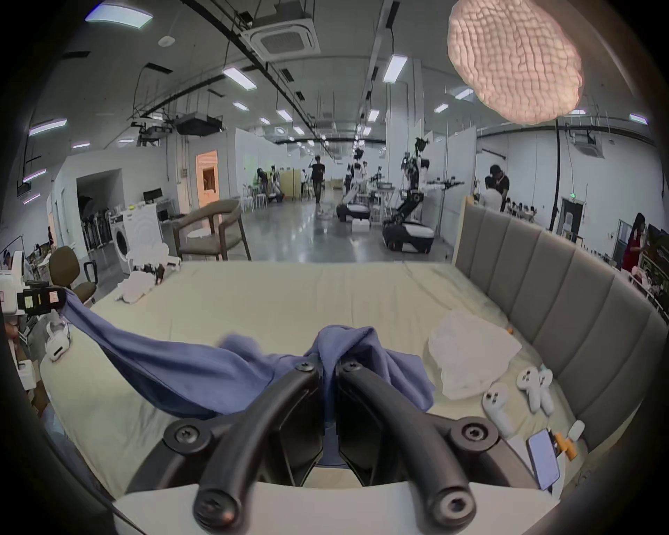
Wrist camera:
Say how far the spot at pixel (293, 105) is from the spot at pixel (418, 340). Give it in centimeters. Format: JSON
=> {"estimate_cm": 756.7}
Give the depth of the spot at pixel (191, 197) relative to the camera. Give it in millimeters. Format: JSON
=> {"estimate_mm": 6064}
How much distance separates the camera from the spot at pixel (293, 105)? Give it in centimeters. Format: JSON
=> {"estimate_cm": 515.8}
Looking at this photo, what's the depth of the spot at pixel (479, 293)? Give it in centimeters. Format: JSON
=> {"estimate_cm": 70.8}
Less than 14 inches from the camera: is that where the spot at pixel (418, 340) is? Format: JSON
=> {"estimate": false}
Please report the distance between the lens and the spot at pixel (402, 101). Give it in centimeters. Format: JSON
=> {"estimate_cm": 422.0}
